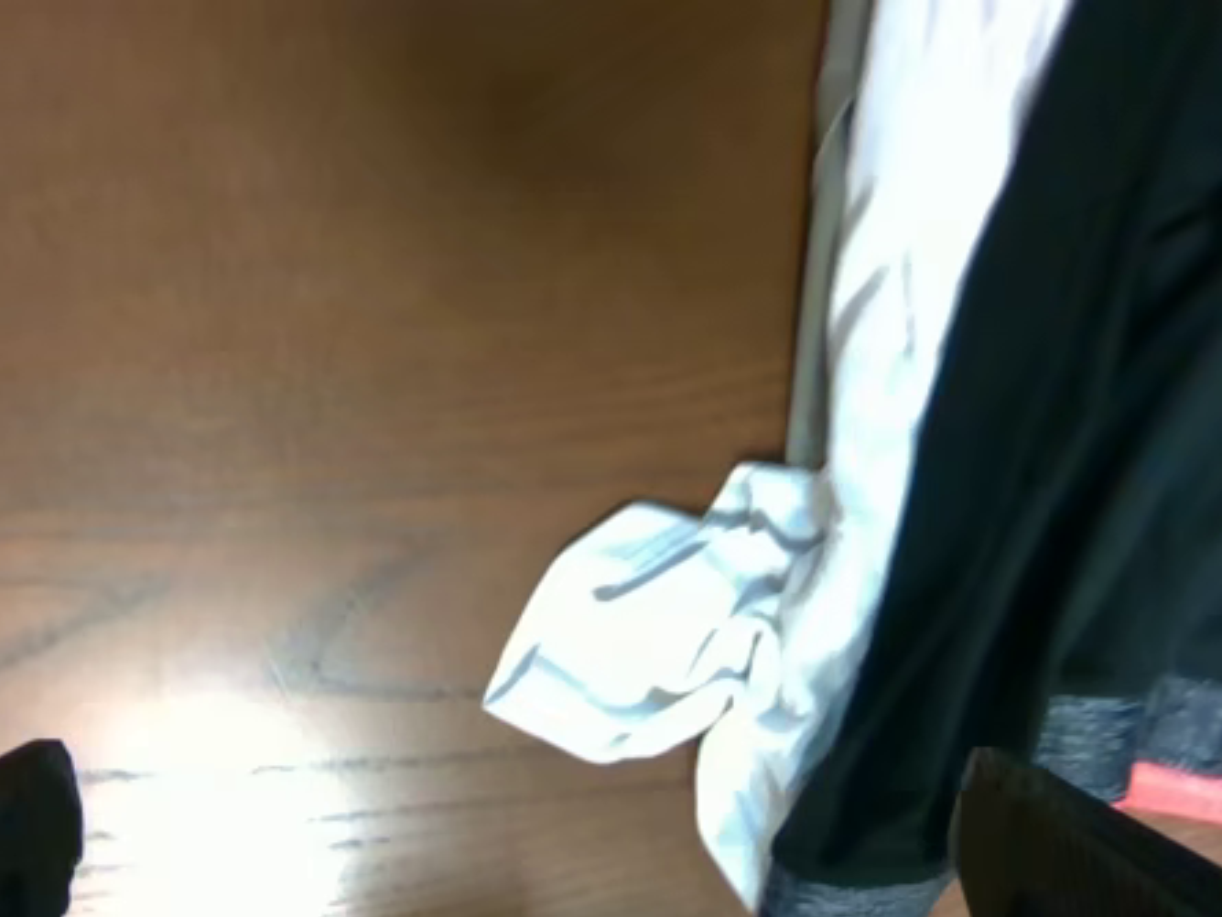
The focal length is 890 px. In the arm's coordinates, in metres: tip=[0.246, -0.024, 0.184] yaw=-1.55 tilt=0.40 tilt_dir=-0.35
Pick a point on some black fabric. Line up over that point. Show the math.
Black fabric: pixel (1154, 520)
Where the gripper would land: (423, 563)
Error right in the image ~ 0.237 m
Error up in the image ~ 0.016 m
Image right, in the arm's axes = (cos(yaw), sin(yaw)) = (cos(-1.55), sin(-1.55)) = (0.021, -1.000)
Image up, in the arm's axes = (-sin(yaw), cos(yaw)) = (1.000, 0.021)
Move = error right * image right + error up * image up = 0.237 * (0.021, -1.000) + 0.016 * (1.000, 0.021) = (0.021, -0.237) m
New position = tip + move = (0.246, -0.024) + (0.021, -0.237) = (0.267, -0.261) m
Length of the move = sqrt(0.021**2 + (-0.237)**2) = 0.238 m
Lined up before the move (within 0.02 m)? 0.238 >= 0.02, so no
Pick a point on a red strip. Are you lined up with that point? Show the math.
Red strip: pixel (1165, 792)
Where the gripper would land: (423, 563)
Error right in the image ~ 0.275 m
Error up in the image ~ -0.089 m
Image right, in the arm's axes = (cos(yaw), sin(yaw)) = (cos(-1.55), sin(-1.55)) = (0.021, -1.000)
Image up, in the arm's axes = (-sin(yaw), cos(yaw)) = (1.000, 0.021)
Move = error right * image right + error up * image up = 0.275 * (0.021, -1.000) + (-0.089) * (1.000, 0.021) = (-0.083, -0.277) m
New position = tip + move = (0.246, -0.024) + (-0.083, -0.277) = (0.163, -0.301) m
Length of the move = sqrt((-0.083)**2 + (-0.277)**2) = 0.289 m
Lined up (within 0.02 m)? 0.289 >= 0.02, so no
